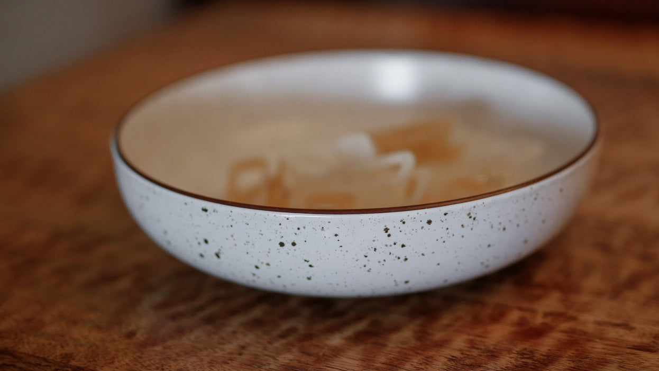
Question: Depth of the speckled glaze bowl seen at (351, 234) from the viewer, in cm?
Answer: It's about 37.4 cm away.

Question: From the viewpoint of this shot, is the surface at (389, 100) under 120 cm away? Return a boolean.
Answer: True

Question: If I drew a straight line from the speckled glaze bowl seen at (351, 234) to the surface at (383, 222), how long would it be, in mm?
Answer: Roughly 12 mm in a straight line.

